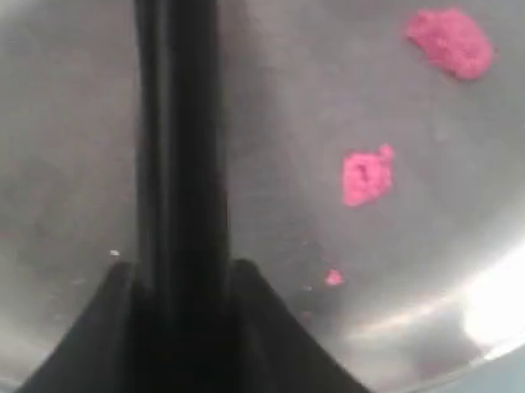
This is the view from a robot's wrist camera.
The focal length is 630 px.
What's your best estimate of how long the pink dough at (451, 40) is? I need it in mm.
20
